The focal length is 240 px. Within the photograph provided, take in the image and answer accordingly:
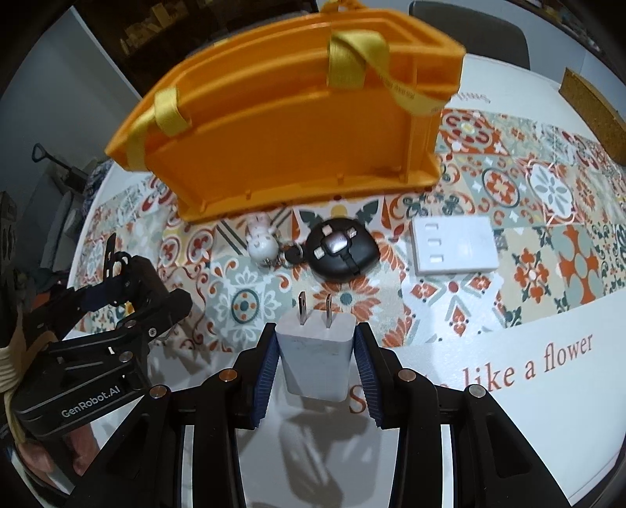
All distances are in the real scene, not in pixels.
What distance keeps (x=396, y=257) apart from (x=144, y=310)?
0.615ft

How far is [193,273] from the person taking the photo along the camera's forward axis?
238 mm

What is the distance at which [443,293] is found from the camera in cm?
17.8

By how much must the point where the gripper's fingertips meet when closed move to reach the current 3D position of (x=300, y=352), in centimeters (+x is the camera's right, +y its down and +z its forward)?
(-0.8, 0.1, -2.5)

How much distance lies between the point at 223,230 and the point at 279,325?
179 millimetres

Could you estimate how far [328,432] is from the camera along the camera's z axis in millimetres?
160

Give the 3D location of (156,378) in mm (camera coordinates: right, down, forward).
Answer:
(-180, 122, 207)

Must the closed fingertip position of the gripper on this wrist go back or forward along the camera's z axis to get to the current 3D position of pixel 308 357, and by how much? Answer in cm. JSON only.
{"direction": "back", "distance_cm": 2.5}

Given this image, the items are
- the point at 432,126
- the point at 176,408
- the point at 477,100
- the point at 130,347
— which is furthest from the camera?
the point at 477,100

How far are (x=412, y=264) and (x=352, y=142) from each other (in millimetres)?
111

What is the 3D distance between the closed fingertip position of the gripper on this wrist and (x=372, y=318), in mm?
70

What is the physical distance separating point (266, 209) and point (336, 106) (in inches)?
5.38

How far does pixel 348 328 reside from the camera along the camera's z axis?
0.10 m

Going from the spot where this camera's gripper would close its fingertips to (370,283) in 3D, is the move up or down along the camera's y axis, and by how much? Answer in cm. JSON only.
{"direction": "up", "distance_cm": 2.5}

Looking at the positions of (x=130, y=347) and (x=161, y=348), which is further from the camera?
(x=161, y=348)

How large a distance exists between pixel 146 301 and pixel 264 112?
14.4cm

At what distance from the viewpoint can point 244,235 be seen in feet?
0.78

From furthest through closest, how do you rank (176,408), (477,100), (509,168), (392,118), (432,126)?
(477,100) → (509,168) → (432,126) → (392,118) → (176,408)

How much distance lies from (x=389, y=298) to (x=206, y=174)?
0.648ft

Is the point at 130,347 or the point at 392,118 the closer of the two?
the point at 130,347

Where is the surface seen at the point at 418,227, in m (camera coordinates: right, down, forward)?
(0.083, -0.034, 0.184)

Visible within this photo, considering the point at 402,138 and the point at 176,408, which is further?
the point at 402,138

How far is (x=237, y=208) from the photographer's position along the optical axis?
0.23 metres

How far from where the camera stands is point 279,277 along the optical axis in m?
0.21

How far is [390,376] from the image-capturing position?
7.6cm

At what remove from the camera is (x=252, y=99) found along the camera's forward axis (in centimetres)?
12.3

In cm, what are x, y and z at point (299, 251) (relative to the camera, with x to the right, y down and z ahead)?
(-1.4, -1.6, 21.0)
